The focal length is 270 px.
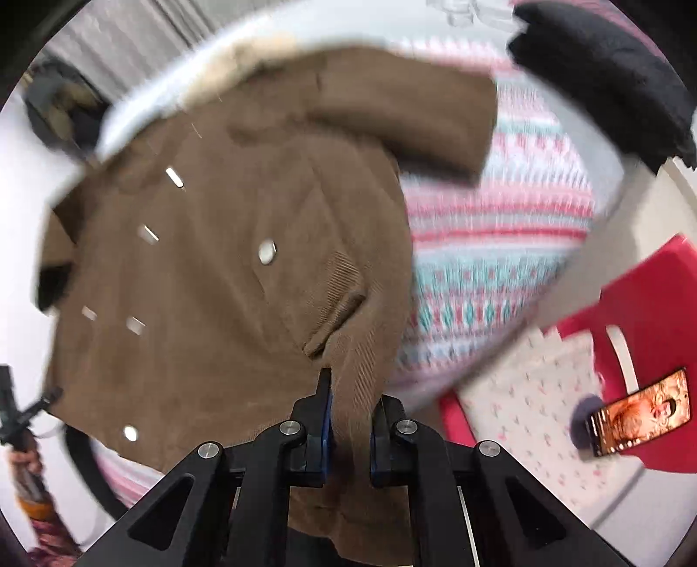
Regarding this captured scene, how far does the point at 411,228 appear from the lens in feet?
0.76

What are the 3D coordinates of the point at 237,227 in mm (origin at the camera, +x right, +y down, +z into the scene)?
(-106, -74, 239)

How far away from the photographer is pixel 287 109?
28.5 cm

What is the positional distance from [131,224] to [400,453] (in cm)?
44.1

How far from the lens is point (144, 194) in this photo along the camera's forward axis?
30.7cm

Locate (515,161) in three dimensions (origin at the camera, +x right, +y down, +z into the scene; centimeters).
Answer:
(19.9, -16.7, 23.7)

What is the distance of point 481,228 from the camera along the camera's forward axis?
0.23 metres

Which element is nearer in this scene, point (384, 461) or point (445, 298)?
point (384, 461)

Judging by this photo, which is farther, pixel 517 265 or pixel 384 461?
pixel 517 265

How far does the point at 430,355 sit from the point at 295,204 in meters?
0.18

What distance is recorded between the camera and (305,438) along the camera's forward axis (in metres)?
0.07

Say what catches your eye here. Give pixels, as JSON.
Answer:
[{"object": "phone", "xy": [637, 412]}, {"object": "jacket", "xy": [217, 261]}, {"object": "red chair", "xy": [653, 296]}, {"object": "black garment", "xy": [610, 73]}]

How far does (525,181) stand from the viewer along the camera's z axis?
0.23 m

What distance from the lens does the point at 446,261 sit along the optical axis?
22.2cm

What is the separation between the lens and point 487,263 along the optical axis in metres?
0.22

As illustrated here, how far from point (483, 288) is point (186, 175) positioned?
386 mm

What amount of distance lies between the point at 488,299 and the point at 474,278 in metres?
0.02
